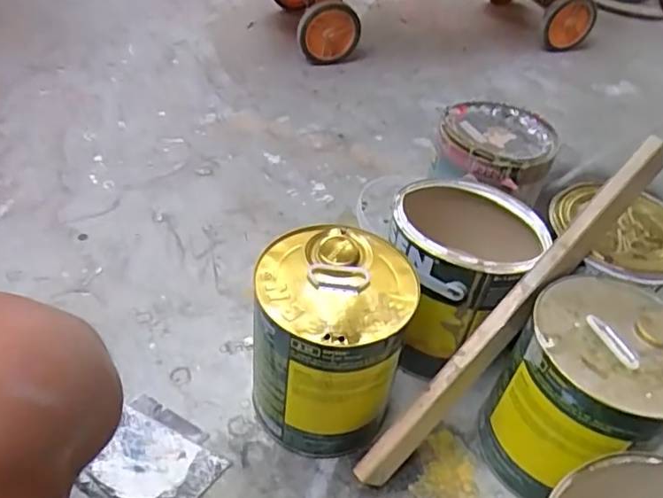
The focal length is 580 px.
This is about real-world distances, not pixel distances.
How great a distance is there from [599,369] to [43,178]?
902mm

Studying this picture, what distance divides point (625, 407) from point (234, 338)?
46.3 cm

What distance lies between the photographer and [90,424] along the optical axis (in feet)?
0.976

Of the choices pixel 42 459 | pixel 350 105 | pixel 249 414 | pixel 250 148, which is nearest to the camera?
pixel 42 459

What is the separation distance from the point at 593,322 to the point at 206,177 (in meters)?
0.702

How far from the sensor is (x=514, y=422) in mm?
620

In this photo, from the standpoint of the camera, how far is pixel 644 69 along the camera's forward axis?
148.4 cm

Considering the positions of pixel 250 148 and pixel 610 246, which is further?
pixel 250 148

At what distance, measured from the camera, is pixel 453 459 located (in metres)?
0.670

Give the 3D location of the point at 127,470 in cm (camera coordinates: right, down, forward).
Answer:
(-22.2, 24.0, 62.2)

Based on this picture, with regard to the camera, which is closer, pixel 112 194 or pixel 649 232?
pixel 649 232

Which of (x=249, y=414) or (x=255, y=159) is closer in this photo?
(x=249, y=414)

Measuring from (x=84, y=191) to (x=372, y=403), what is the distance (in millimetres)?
654

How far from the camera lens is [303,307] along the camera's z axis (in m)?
0.554

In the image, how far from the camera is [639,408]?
0.502 m

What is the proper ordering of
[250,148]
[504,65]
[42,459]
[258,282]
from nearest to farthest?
[42,459], [258,282], [250,148], [504,65]

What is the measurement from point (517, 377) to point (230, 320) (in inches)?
14.97

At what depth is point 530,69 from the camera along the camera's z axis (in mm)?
1425

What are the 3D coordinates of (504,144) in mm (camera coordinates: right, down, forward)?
(235, -142, 799)

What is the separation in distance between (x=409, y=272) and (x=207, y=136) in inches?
26.73

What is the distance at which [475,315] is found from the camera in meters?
0.657

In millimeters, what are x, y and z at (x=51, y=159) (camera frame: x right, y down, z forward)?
(-515, -165, 1047)

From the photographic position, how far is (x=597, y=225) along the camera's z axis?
1.974ft
